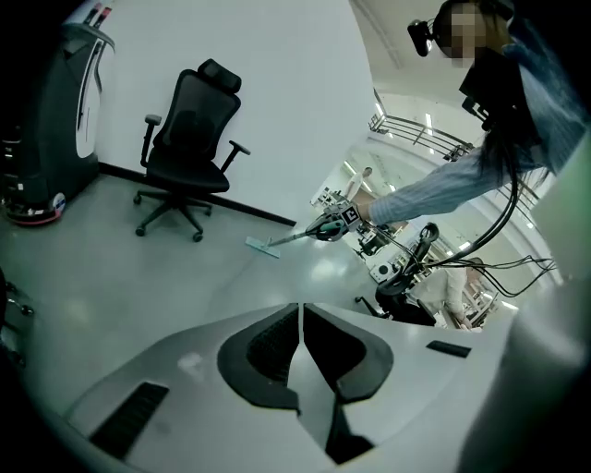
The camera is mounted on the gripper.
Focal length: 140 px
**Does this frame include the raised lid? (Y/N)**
N

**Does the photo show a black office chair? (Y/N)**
Y

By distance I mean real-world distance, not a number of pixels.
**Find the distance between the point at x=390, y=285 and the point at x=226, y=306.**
around 136.4 centimeters

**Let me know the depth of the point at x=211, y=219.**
around 118.0 centimeters

